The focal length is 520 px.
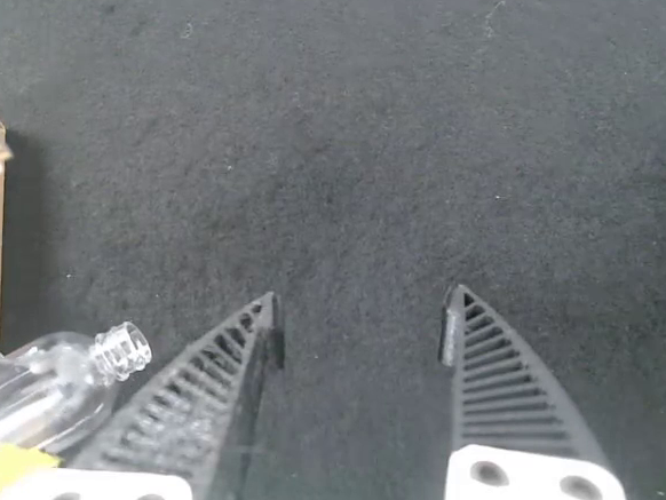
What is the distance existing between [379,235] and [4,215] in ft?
0.659

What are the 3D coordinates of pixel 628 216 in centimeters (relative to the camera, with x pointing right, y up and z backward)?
(12.2, 1.4, -21.7)

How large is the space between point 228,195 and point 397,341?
11.1 centimetres

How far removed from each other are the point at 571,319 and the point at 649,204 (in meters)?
0.062

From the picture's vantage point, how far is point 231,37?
0.306 m

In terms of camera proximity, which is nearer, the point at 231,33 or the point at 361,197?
the point at 361,197

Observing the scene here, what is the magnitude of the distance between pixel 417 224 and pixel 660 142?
0.111m

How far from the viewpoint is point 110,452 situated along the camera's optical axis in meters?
0.086

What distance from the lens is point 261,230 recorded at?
9.56 inches

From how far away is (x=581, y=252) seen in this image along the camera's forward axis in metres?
0.214

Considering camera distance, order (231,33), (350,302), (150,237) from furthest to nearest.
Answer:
1. (231,33)
2. (150,237)
3. (350,302)

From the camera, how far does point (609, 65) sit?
0.822ft

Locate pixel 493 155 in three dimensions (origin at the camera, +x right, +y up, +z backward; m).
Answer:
(0.074, 0.044, -0.240)

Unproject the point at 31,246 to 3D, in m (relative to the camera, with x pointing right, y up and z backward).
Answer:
(-0.153, 0.002, -0.262)

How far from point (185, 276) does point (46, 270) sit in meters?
0.074

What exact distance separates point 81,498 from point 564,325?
0.178m

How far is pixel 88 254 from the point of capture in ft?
0.833

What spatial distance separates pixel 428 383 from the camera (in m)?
0.200

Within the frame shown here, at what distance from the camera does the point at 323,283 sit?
22.6 cm

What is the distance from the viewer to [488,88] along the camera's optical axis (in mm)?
257

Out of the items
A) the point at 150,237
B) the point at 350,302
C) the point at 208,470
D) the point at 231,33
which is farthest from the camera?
the point at 231,33

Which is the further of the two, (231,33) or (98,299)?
(231,33)

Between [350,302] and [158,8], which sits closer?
[350,302]
